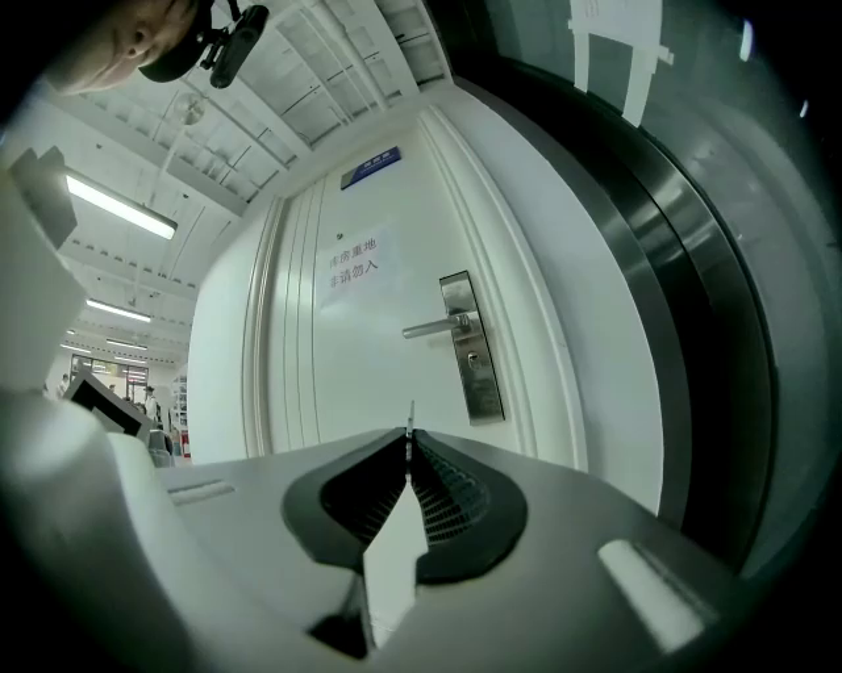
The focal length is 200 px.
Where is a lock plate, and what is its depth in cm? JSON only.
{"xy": [471, 348], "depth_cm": 39.4}
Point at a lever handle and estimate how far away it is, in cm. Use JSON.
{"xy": [461, 321], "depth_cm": 36.2}
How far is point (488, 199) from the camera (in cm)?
40.1
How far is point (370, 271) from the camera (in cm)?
54.8
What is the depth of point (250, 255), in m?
0.87
